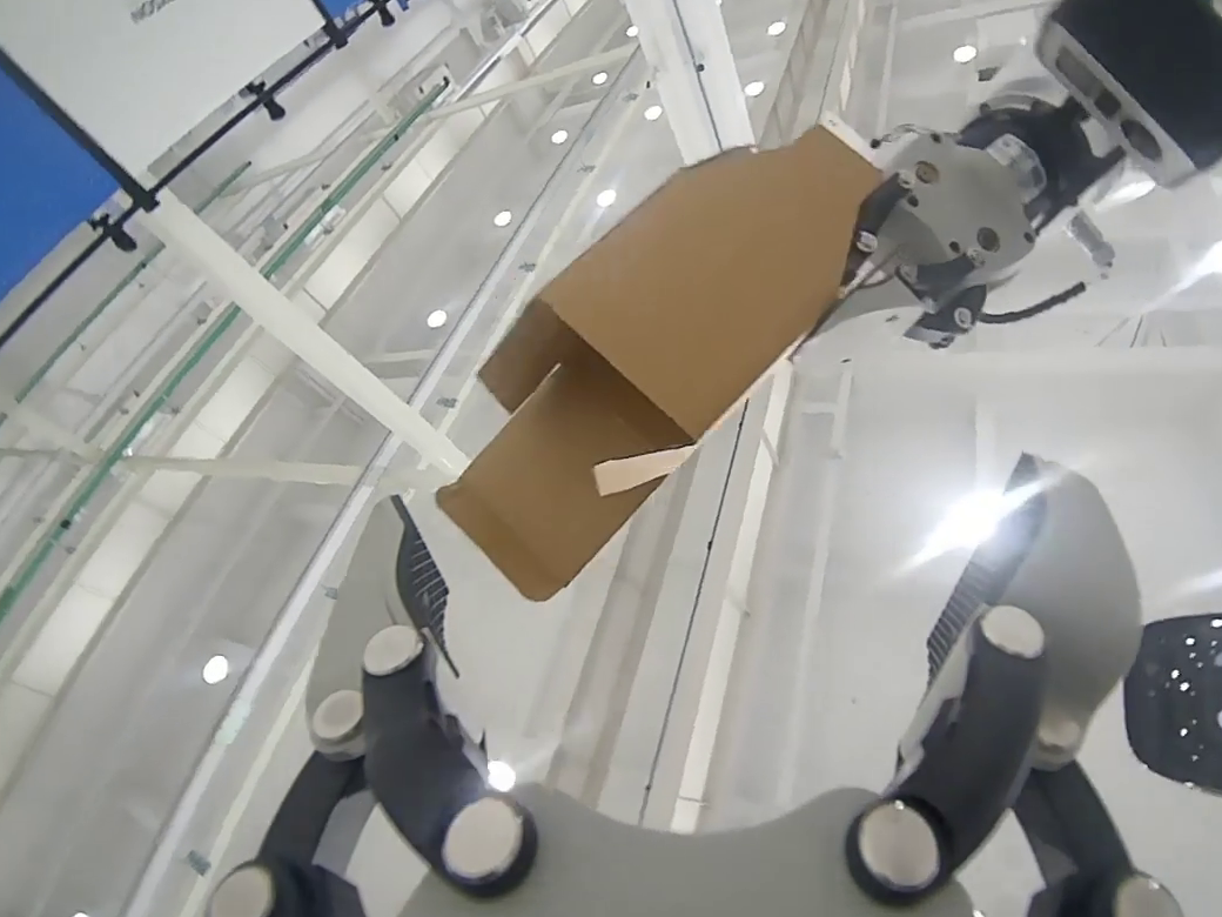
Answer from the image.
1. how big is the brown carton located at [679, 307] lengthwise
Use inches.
9.1 inches
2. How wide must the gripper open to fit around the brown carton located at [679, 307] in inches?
3.1 inches
